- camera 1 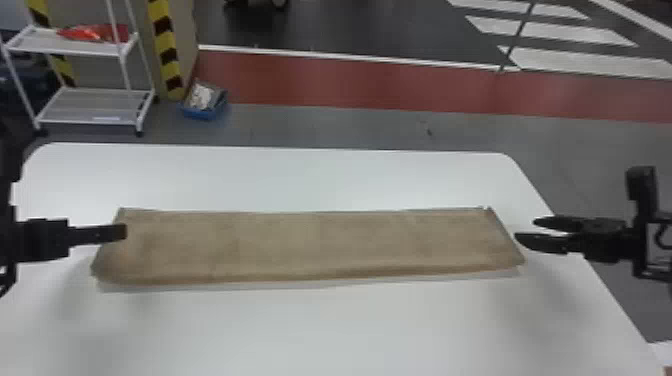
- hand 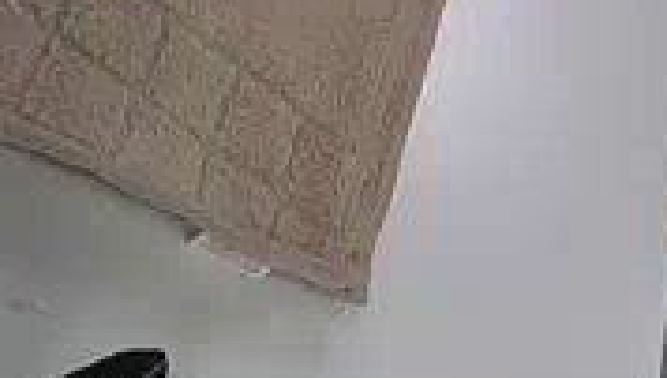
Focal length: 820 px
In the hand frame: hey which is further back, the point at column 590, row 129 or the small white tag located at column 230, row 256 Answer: point at column 590, row 129
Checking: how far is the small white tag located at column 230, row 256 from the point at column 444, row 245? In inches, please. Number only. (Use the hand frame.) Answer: 4.0
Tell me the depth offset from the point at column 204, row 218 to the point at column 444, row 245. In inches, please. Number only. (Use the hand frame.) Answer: 2.6
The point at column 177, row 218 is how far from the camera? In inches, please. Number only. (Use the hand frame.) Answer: 10.7
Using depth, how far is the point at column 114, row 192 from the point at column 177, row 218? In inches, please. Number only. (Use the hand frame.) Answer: 0.9
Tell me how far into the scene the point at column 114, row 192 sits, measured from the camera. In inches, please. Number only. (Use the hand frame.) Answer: 10.3
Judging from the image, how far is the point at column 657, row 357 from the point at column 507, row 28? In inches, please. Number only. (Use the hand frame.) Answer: 7.9
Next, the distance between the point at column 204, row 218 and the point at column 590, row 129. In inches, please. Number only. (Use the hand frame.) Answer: 9.3
